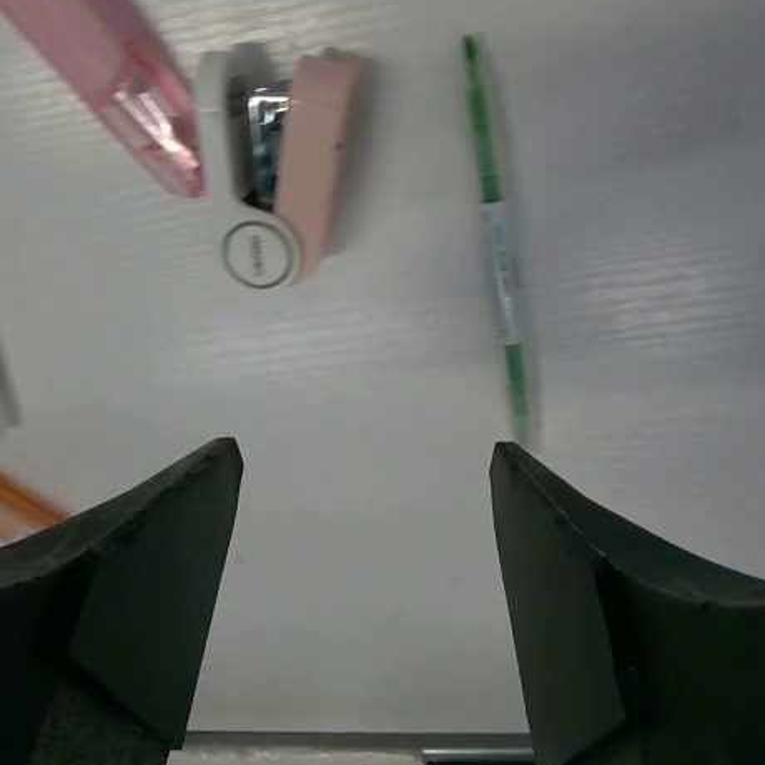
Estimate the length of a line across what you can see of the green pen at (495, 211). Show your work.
True size ≈ 13.4 cm
Edge pixels: (468, 37), (530, 435)
Size in the image = √((530 - 468)² + (435 - 37)²) = 403 px
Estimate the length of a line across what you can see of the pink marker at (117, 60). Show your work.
True size ≈ 2.9 cm
Edge pixels: (78, 96), (150, 31)
Size in the image = √((150 - 78)² + (96 - 31)²) = 97 px
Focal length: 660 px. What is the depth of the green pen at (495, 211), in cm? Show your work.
Distance = focal length · true size / size in the image = 660 · 13.4 / 403 = 21.9 cm
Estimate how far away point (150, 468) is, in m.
0.274
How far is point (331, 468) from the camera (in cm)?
26.2
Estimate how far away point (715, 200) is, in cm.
19.0
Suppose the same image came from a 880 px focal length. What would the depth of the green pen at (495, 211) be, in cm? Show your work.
Distance = focal length · true size / size in the image = 880 · 13.4 / 403 = 29.3 cm
